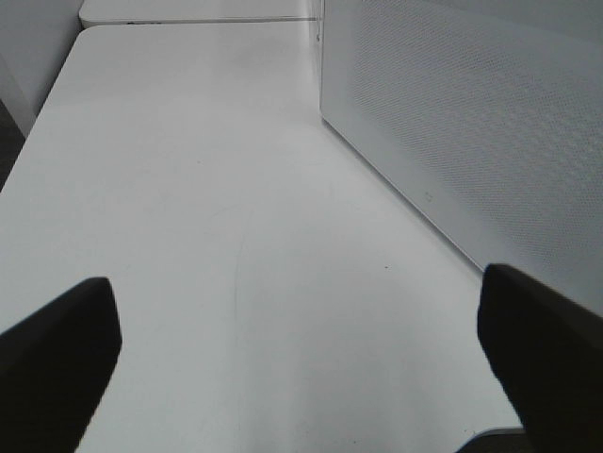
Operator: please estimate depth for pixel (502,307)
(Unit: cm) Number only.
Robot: 11.0
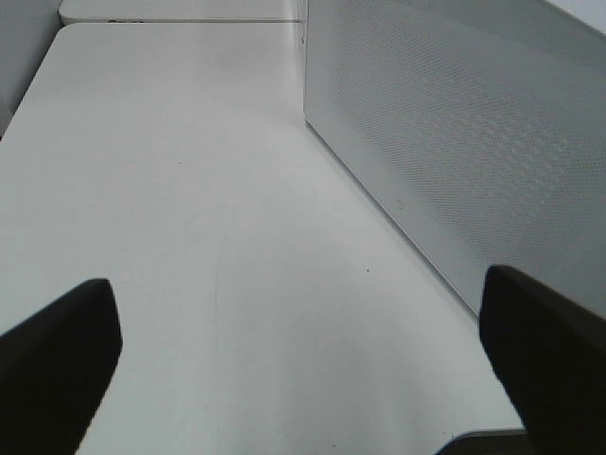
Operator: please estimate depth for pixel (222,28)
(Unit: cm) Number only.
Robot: 68.0
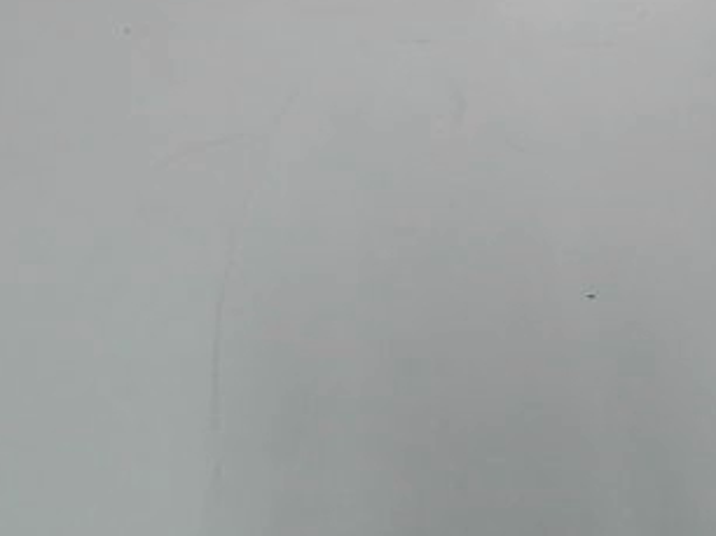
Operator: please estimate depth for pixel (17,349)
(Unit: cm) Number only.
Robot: 41.2
